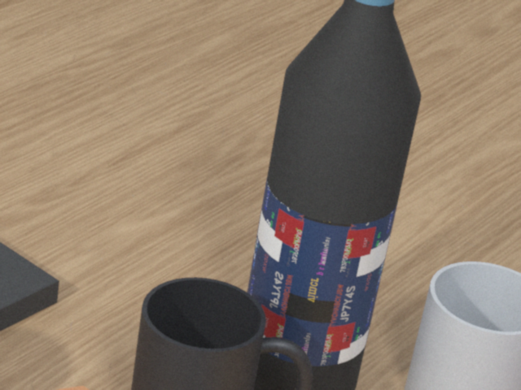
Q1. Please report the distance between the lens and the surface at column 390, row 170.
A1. 100.8 centimeters.

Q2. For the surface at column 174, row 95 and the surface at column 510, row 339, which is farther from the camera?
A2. The surface at column 174, row 95.

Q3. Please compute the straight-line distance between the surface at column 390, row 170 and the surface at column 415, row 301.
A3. 24.6 centimeters.

